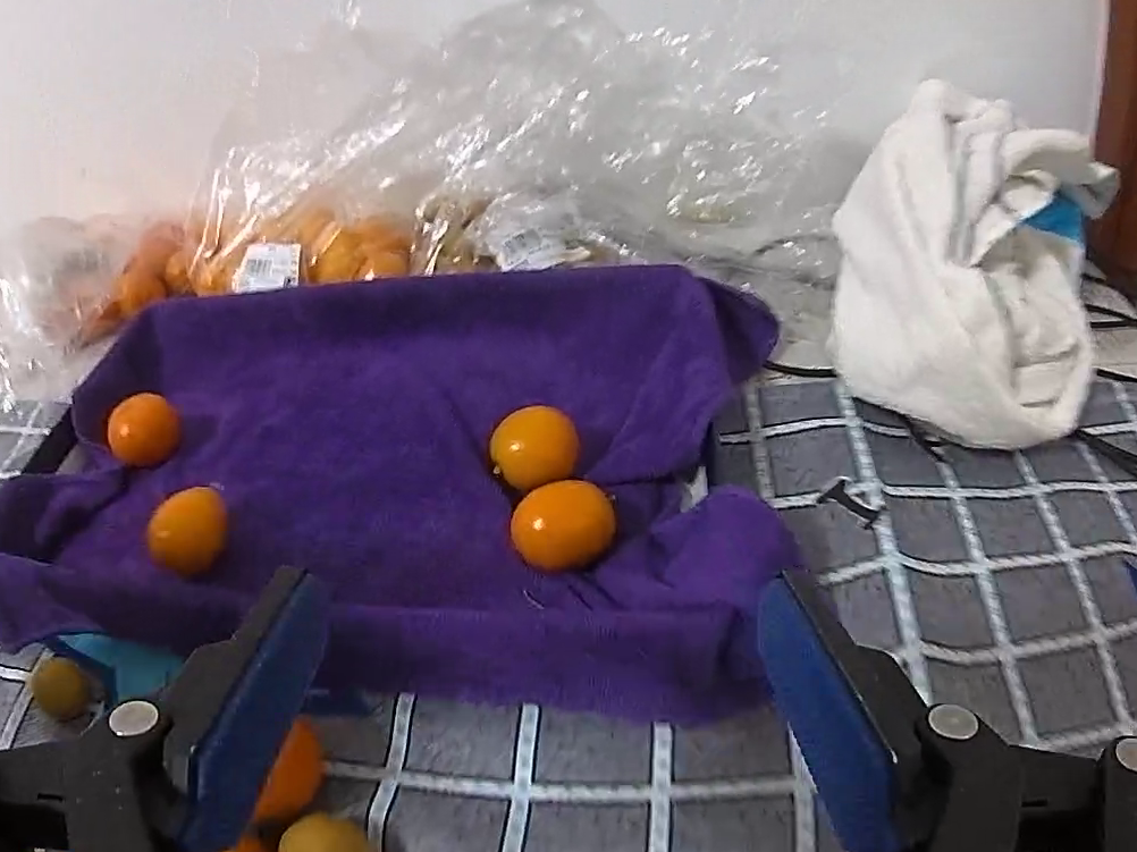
Q: Seen from the wrist camera, is moving the dull yellow-orange round fruit @ 563,526 toward the purple towel @ 343,414 a move to the right or to the left?
A: left
Q: Does the dull yellow-orange round fruit @ 563,526 measure more than 3 inches in width? Return a boolean.
A: False
